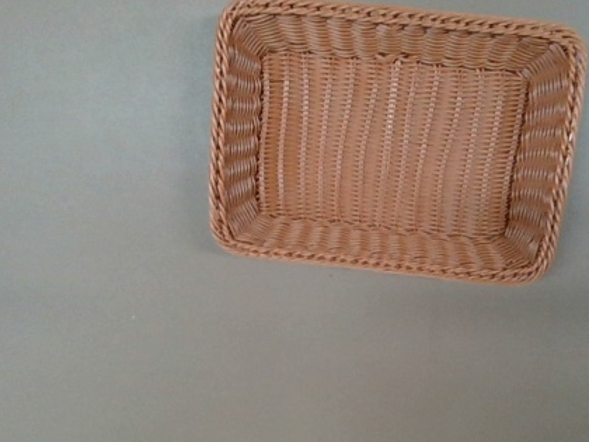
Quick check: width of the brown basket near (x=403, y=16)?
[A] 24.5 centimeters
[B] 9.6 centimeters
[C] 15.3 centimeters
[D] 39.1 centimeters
A

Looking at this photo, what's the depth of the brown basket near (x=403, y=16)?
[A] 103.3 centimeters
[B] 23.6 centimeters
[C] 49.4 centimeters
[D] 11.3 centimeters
C

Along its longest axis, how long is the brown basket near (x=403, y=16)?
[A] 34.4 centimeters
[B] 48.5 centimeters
A

